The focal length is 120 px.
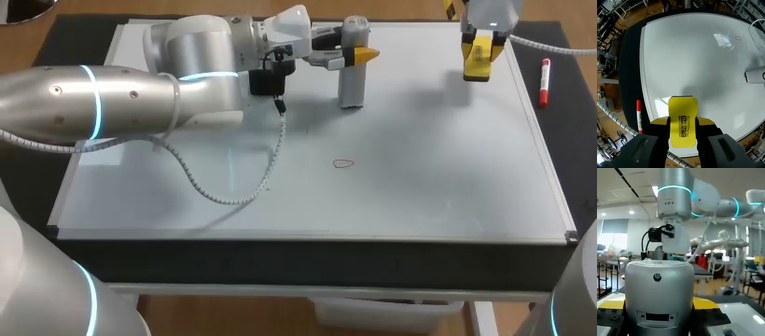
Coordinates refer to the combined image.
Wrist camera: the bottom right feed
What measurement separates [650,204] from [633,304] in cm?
396.6

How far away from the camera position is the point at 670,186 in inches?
10.60

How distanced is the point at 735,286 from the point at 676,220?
2.07m

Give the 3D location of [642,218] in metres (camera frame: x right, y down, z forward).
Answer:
(-1.602, -1.428, 4.635)

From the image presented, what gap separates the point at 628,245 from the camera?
14.732 ft

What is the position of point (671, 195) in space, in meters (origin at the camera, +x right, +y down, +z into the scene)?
(-0.019, -0.143, 0.271)

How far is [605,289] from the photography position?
1.89 metres

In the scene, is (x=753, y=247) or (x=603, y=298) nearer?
(x=603, y=298)

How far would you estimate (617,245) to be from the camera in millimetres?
4424

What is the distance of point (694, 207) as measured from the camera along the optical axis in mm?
354

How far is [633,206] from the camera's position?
3.66 meters

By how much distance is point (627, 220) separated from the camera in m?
4.52

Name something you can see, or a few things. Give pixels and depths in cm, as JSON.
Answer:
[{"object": "probe", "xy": [659, 310], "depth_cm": 6.8}]

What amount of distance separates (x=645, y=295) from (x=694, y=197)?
1.050ft

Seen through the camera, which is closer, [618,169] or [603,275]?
[618,169]

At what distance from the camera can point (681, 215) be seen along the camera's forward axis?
0.28 metres

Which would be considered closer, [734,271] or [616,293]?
[616,293]

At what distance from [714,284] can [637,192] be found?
364.2cm
